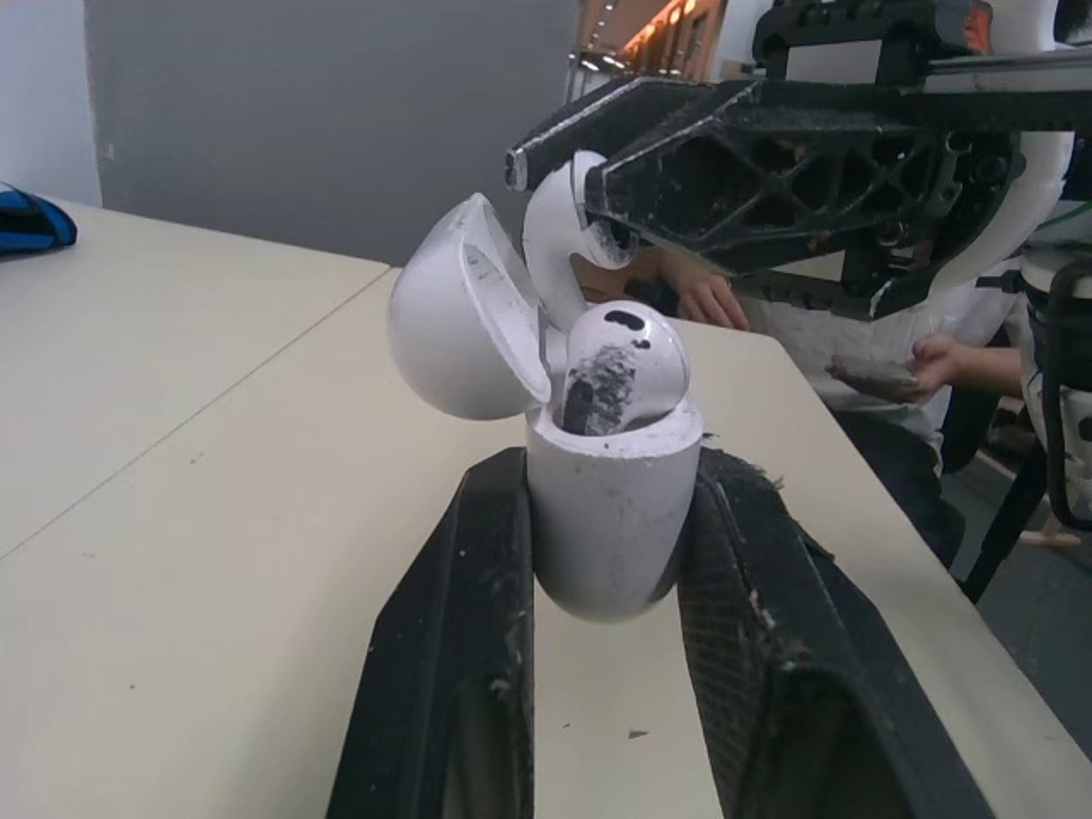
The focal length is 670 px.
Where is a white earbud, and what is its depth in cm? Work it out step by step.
Pixel: (627, 371)
Endpoints: (625, 302), (625, 429)
Size in pixels = 429 - 302 = 127 px
Real size ~ 1.5 cm
Depth = focal length * real size / size in pixels = 670 * 1.5 / 127 = 7.9 cm
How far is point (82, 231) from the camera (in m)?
0.590
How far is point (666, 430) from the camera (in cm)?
7.4
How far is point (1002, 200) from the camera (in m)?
0.130
